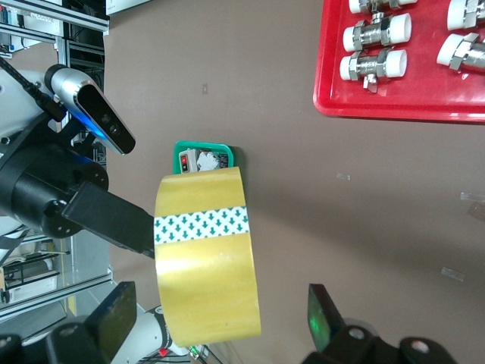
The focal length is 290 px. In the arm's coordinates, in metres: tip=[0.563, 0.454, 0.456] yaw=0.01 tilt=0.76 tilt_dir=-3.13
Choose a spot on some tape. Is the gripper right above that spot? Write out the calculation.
Tape: pixel (206, 258)
Going straight down, the gripper lands at: (225, 290)
Error right in the image ≈ 0.003 m
Error up in the image ≈ 0.024 m
Image right, in the arm's axes = (cos(yaw), sin(yaw)) = (cos(0.01), sin(0.01)) = (1.000, 0.010)
Image up, in the arm's axes = (-sin(yaw), cos(yaw)) = (-0.010, 1.000)
Move = error right × image right + error up × image up = 0.003 × (1.000, 0.010) + 0.024 × (-0.010, 1.000) = (0.003, 0.024) m
Target = tip + move = (0.563, 0.454) + (0.003, 0.024) = (0.566, 0.478) m
Distance to move = √(0.003² + 0.024²) = 0.024 m
Lined up (within 0.02 m)? 0.024 ≥ 0.02, so no
